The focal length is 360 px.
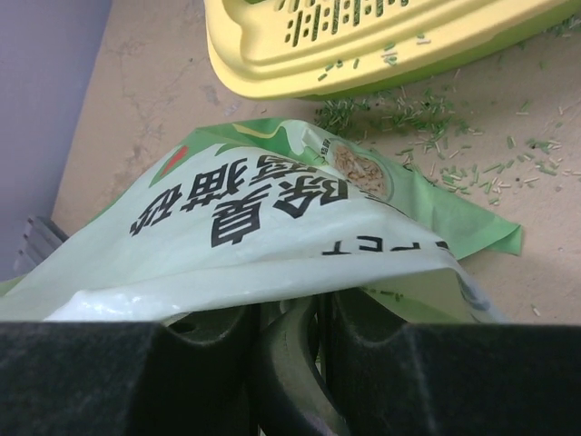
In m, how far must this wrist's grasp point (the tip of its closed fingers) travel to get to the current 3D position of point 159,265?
0.053

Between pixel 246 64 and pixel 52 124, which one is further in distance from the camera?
pixel 52 124

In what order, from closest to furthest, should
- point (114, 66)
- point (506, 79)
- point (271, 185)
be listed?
point (271, 185) → point (506, 79) → point (114, 66)

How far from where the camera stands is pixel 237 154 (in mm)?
153

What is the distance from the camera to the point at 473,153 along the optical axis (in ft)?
0.788

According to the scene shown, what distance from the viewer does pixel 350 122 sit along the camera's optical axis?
11.55 inches

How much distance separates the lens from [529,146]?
0.222m

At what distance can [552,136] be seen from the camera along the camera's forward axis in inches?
8.52

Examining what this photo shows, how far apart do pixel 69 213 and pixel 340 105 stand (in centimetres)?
47.2

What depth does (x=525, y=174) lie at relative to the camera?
0.730ft

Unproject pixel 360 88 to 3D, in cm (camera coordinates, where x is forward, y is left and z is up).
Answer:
(25.2, -4.6, 9.5)

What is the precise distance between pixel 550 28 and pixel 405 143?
10.9 cm

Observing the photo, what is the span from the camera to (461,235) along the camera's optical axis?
22.9 cm

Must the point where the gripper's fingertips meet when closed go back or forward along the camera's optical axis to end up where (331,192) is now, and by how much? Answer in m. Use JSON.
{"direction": "back", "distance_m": 0.035}

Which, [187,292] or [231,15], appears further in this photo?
[231,15]

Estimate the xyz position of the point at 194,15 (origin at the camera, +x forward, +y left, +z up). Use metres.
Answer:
(0.422, 0.122, 0.247)

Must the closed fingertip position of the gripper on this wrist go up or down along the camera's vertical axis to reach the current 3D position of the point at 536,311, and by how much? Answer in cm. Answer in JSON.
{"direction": "down", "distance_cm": 3.7}

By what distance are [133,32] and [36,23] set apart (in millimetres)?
146

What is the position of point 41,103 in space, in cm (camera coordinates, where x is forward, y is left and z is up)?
(54.1, 39.3, 18.4)

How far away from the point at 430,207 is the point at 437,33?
0.105m

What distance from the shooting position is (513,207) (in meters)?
0.224

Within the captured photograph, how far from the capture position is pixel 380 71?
19.4cm

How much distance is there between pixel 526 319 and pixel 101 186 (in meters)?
0.519

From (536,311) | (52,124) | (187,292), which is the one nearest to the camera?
(187,292)

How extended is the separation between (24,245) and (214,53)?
55.8 cm

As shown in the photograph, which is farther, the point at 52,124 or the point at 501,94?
the point at 52,124

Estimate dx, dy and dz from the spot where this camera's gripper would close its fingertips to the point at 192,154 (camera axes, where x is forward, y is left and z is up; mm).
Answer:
(29, 51, 50)
